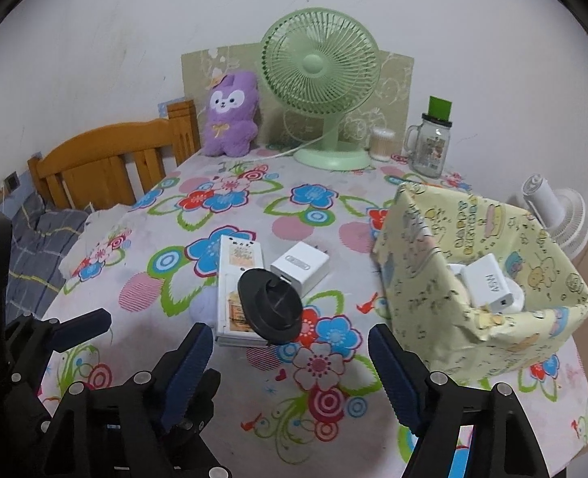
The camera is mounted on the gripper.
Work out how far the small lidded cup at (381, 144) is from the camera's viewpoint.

~536 mm

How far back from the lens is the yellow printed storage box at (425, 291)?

~140 mm

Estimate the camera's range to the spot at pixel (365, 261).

~273 mm

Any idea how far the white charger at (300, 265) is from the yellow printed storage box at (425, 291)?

~120 mm

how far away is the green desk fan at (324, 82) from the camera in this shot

~356 mm

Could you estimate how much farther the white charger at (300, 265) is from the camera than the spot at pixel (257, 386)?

~72 mm

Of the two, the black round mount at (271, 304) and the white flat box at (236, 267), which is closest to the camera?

the black round mount

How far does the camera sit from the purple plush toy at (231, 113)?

~505 mm

